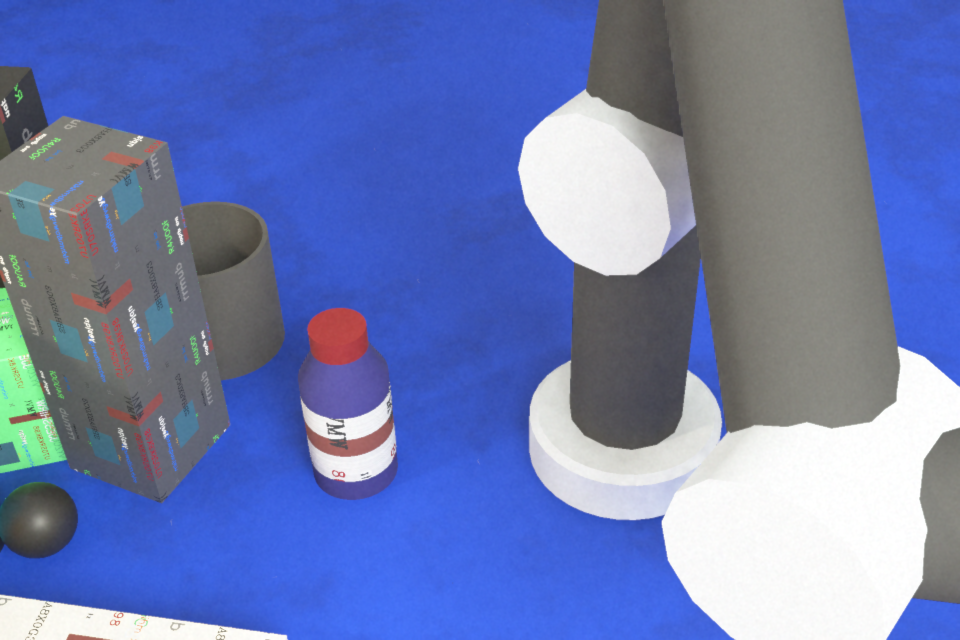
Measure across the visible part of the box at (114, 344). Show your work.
True size ≈ 21.2 cm
Edge pixels: (63, 116), (149, 498)
Size in the image = sqrt((149 - 63)^2 + (498 - 116)^2) = 392 px
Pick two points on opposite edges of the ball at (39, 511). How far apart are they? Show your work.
True size ≈ 3.8 cm
Edge pixels: (39, 482), (39, 557)
Size in the image = 557 - 482 = 75 px
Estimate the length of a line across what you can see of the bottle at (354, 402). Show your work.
True size ≈ 4.7 cm
Edge pixels: (302, 408), (391, 398)
Size in the image = sqrt((391 - 302)^2 + (408 - 398)^2) = 90 px
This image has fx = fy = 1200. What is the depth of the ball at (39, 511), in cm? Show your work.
Depth = focal length * true size / size in the image = 1200 * 3.8 / 75 = 60.8 cm
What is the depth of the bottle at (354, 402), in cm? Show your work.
Depth = focal length * true size / size in the image = 1200 * 4.7 / 90 = 62.7 cm
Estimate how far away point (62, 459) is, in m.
0.689
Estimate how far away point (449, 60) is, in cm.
104.7
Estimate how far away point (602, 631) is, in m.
0.593
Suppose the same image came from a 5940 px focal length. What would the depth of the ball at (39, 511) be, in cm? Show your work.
Depth = focal length * true size / size in the image = 5940 * 3.8 / 75 = 301.0 cm
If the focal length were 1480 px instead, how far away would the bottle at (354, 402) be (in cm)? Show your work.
Depth = focal length * true size / size in the image = 1480 * 4.7 / 90 = 77.3 cm
